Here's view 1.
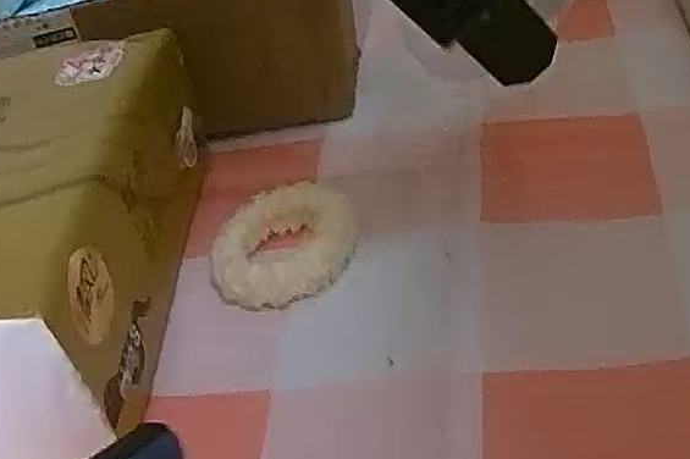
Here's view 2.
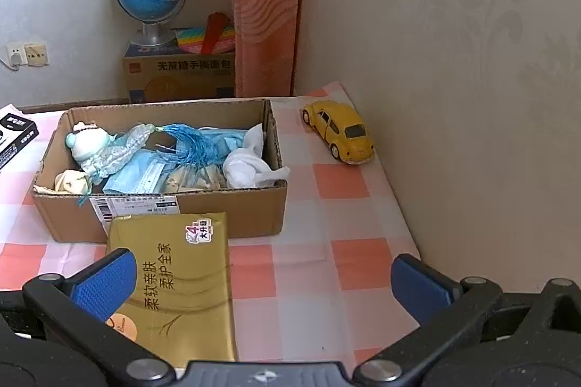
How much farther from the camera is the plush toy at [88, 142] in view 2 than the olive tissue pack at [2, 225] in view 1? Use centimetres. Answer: 18.0
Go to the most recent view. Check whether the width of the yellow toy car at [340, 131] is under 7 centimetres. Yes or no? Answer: yes
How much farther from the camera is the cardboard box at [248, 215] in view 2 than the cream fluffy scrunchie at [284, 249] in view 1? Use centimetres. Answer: 7.2
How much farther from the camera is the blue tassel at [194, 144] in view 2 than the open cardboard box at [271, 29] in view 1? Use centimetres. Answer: 9.9
